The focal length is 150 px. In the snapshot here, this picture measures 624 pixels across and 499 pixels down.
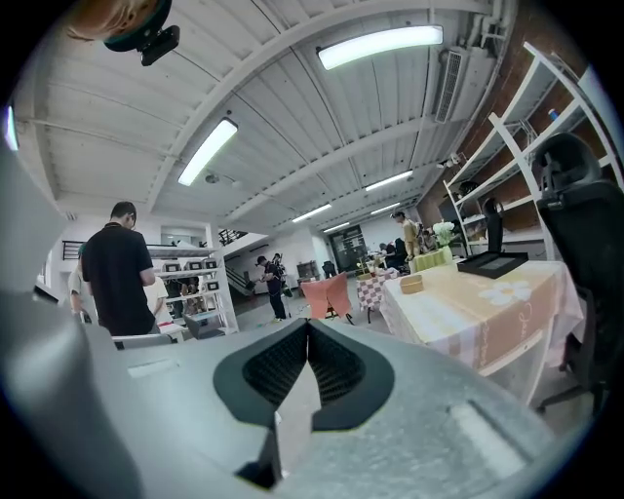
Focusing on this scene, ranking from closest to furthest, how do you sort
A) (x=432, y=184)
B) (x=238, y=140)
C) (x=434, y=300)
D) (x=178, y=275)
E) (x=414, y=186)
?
(x=434, y=300)
(x=238, y=140)
(x=178, y=275)
(x=432, y=184)
(x=414, y=186)

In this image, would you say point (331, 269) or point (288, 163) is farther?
point (331, 269)

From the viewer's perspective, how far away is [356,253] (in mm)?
5015

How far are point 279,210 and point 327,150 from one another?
232.7 centimetres

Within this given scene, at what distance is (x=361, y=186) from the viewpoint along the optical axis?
3.981 meters

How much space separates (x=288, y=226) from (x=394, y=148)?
397.9 centimetres

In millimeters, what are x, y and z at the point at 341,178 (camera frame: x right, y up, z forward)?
(829, 1675, 3402)

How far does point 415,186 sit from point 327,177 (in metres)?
3.733

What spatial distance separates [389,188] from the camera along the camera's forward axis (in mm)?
4275

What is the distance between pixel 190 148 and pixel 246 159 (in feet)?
2.849

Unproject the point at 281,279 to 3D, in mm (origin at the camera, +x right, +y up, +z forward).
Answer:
(-583, -710, 3146)

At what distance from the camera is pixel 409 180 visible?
10.902 feet

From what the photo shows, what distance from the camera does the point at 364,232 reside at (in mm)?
5029

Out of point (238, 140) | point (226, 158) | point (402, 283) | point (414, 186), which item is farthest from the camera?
point (414, 186)

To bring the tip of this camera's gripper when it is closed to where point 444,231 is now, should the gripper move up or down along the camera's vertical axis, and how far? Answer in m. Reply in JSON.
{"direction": "up", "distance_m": 0.153}

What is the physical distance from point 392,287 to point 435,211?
5392 mm

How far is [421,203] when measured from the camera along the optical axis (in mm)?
4969

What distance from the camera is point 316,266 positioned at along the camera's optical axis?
4879 mm

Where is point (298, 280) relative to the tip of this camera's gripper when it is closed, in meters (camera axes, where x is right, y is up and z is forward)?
(-0.315, -1.116, 4.952)

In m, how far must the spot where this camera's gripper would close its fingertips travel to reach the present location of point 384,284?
1.018

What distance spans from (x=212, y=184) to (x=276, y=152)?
1.368 meters

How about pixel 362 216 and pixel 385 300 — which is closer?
pixel 385 300

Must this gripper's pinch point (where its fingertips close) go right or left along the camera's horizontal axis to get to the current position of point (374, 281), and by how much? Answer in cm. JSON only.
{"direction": "right", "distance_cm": 93.8}

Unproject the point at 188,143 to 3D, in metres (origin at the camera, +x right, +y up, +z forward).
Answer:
(-1.572, 1.359, 1.384)

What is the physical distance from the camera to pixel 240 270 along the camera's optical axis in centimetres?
545.2

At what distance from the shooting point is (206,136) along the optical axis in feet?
4.625

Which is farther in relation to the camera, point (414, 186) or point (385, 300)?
point (414, 186)
